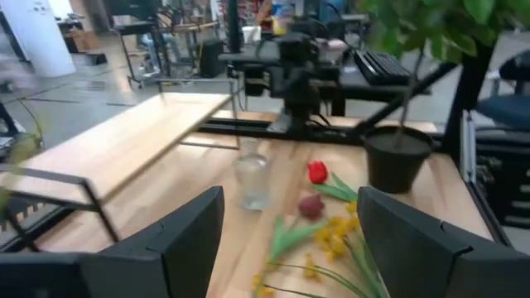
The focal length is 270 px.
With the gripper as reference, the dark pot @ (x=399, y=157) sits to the right.
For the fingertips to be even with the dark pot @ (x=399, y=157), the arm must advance 0.33 meters.
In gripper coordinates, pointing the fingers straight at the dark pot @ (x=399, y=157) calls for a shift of 0.21 meters right and 0.11 meters down.
